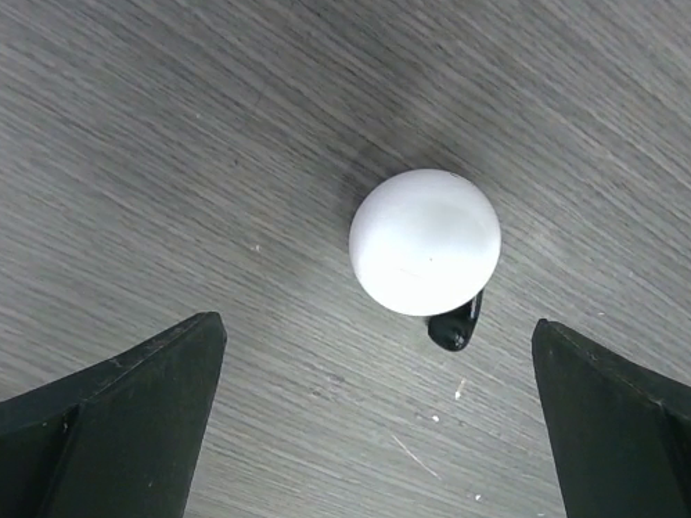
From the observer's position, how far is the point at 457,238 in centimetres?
16.8

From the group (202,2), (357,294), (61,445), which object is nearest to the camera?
(61,445)

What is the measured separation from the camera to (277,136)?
170 mm

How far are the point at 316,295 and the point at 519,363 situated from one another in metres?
0.087

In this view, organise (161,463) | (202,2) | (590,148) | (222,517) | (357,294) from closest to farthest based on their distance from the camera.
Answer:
(161,463) → (202,2) → (590,148) → (357,294) → (222,517)

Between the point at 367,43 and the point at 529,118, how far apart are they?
5.6 cm

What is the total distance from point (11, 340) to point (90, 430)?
5.51 inches

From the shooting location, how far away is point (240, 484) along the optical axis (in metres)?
0.236

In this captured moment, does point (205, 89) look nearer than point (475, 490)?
Yes

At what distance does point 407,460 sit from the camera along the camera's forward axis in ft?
0.770

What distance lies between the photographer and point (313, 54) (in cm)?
16.0

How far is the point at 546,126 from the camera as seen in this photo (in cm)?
17.1

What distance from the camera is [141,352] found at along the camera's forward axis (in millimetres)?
113

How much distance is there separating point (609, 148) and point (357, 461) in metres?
0.160

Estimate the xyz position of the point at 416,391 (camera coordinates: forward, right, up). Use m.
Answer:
(0.218, 0.029, -0.053)

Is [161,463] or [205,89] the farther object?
[205,89]

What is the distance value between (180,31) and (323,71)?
41 millimetres

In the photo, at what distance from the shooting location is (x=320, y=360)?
0.685ft

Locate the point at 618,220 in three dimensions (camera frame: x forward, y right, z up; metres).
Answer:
(0.187, 0.097, 0.014)

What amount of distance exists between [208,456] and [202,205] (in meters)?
0.111

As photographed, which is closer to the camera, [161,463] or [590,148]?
[161,463]

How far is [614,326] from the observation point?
0.207 m

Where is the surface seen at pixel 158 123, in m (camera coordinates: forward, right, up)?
(0.167, -0.056, 0.041)
